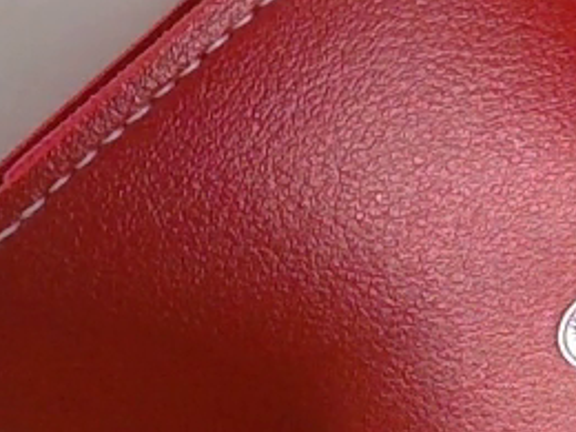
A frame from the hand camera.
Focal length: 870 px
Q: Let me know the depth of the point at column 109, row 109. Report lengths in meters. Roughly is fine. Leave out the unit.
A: 0.07
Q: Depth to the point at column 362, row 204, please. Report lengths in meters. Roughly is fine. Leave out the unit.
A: 0.08
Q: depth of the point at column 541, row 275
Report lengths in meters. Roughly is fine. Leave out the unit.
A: 0.09
